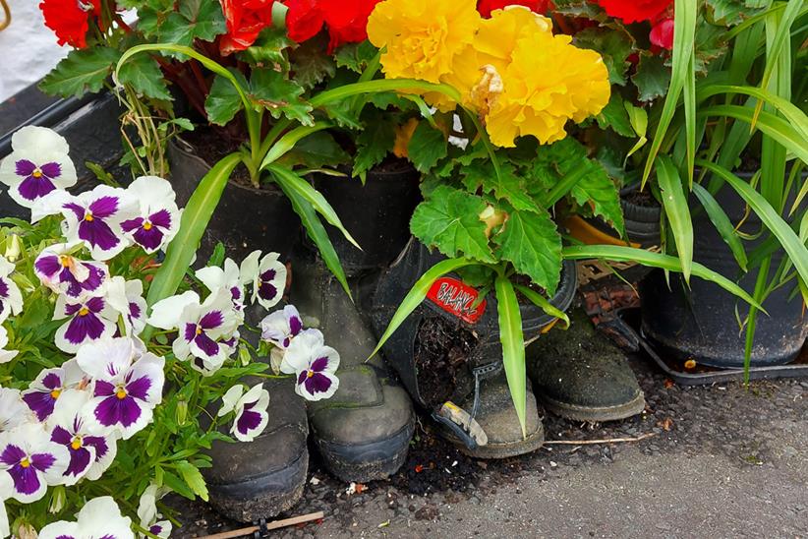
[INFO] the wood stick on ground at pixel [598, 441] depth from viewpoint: 1.31 m
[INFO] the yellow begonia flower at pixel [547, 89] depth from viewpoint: 1.08 m
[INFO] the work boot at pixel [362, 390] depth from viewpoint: 1.26 m
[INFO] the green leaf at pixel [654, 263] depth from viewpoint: 1.15 m
